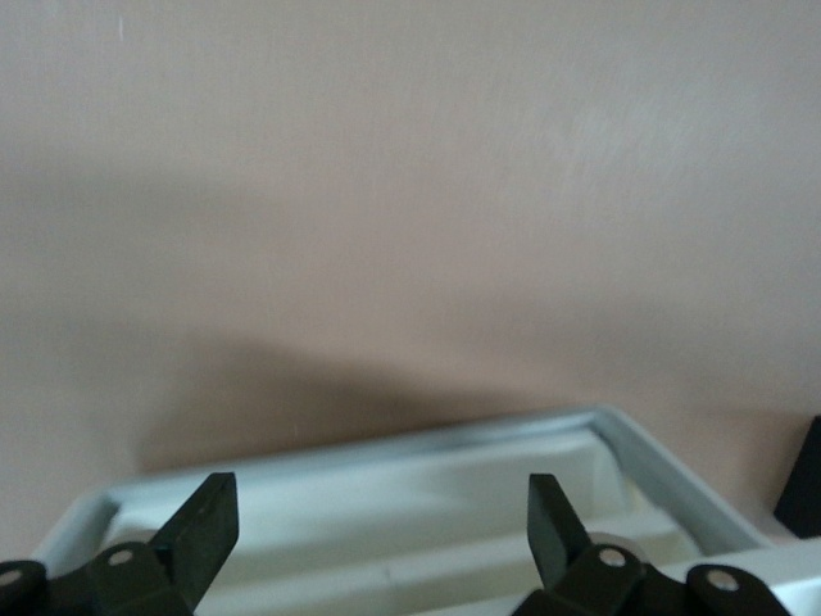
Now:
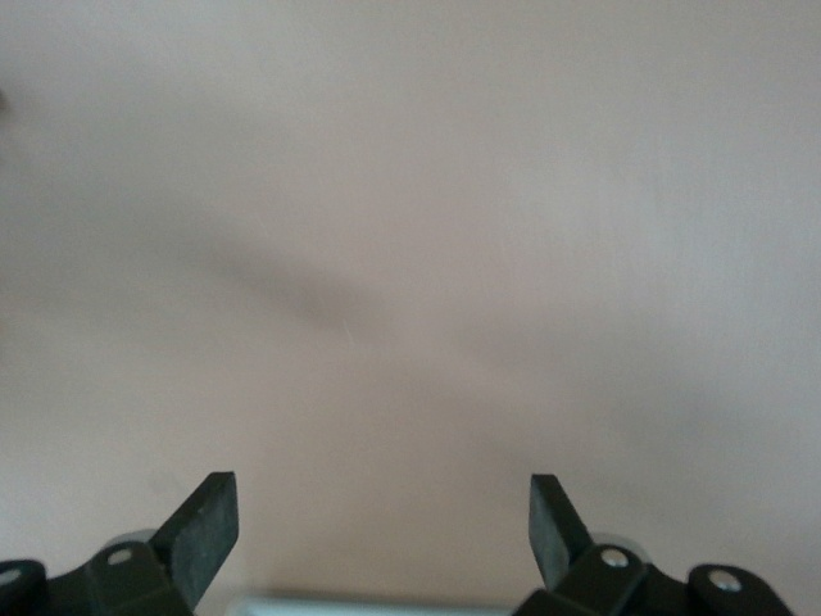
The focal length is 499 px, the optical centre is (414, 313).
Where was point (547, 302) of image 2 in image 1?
out of view
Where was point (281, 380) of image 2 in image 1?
[33, 111]
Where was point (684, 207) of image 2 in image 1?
out of view
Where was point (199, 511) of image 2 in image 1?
on the gripper
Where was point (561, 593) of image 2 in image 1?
on the gripper
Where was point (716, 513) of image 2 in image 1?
[718, 204]
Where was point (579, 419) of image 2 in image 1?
[495, 86]
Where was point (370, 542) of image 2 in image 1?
[249, 352]
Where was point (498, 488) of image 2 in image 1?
[407, 226]
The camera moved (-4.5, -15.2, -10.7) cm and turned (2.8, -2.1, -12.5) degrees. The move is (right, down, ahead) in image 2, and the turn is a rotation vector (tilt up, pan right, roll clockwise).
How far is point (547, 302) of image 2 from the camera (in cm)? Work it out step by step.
In image 1: out of view, so can't triangulate
Estimated depth ≈ 31.2 cm
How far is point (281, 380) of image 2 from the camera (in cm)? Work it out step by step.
In image 1: (33, 111)
Lens distortion: small
Without the rotation = (33, 111) rotated by (-2.8, 2.1, 12.5) degrees = (116, 72)
Disparity in y = 72 - 380 = -308 px
Pixels from centre = 72 - 313 = -241 px
Depth = (focal length * move down - pixels from centre * move ahead) / disparity = (499 * (-15.2) - (-241) * (-10.7)) / (-308) = (-7584.8 - 2578.7) / (-308) = -10163.5 / (-308) = 33.0 cm
